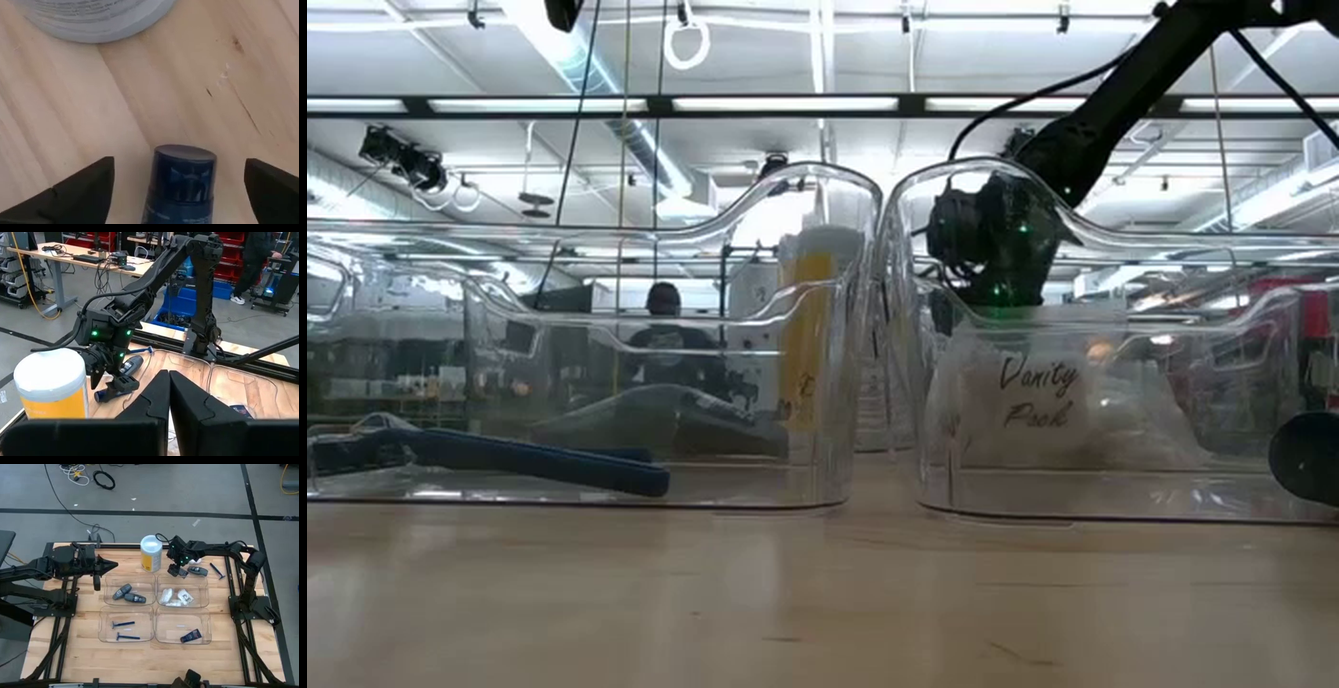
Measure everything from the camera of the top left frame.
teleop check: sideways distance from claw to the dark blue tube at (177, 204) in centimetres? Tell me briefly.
I'd say 0.3 cm to the left.

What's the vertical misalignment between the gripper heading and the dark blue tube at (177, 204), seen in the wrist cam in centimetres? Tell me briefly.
Just 1.2 cm down.

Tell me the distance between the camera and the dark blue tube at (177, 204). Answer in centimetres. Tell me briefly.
About 10.5 cm.

